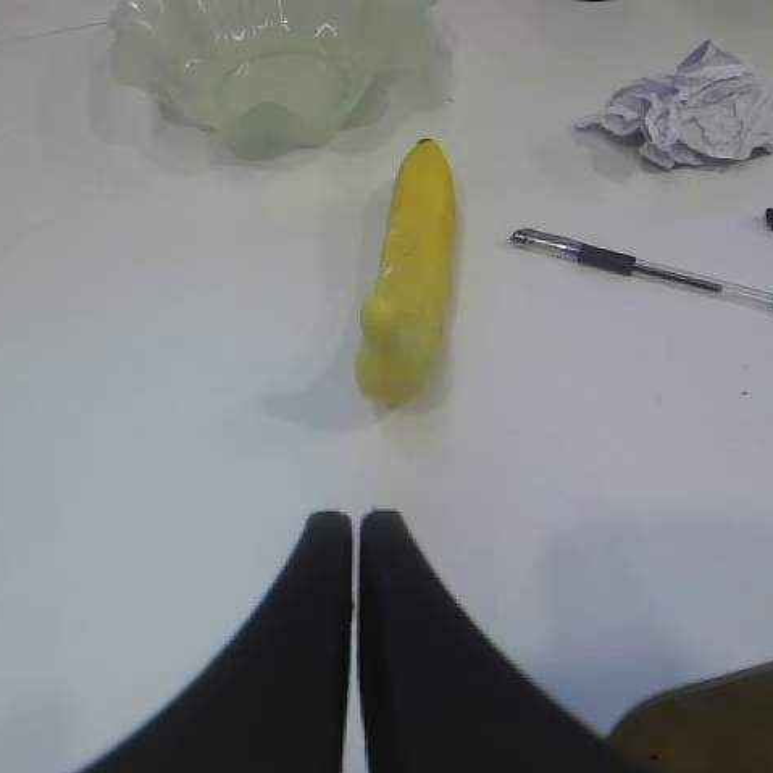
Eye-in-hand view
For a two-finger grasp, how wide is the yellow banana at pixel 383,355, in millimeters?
About 38 mm.
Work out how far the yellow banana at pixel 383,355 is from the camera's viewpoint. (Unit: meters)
About 0.330 m.
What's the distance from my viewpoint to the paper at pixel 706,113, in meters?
About 0.465 m.
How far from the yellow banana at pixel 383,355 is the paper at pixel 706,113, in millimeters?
About 276 mm.
